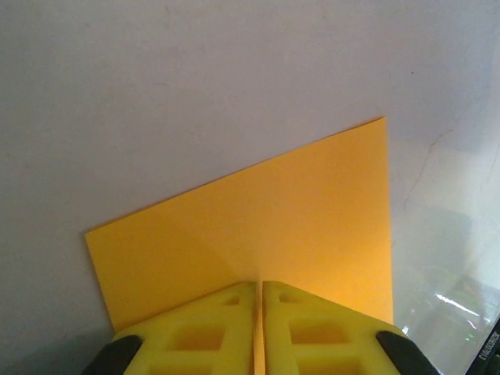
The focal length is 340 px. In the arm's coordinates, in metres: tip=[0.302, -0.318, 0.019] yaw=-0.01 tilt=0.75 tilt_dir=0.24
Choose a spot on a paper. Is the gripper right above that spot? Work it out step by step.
Paper: at (300, 220)
Where the gripper would land: (254, 296)
Error right in the image: about 0.018 m
Error up in the image: about 0.018 m
Image right, in the arm's axes = (cos(yaw), sin(yaw)) = (cos(-0.01), sin(-0.01)) = (1.000, -0.010)
Image up, in the arm's axes = (-sin(yaw), cos(yaw)) = (0.010, 1.000)
Move = error right * image right + error up * image up = 0.018 * (1.000, -0.010) + 0.018 * (0.010, 1.000) = (0.018, 0.018) m
Target = tip + move = (0.302, -0.318) + (0.018, 0.018) = (0.320, -0.300) m
Distance to move = sqrt(0.018^2 + 0.018^2) = 0.025 m
Lined up (within 0.02 m)? 0.025 >= 0.02, so no
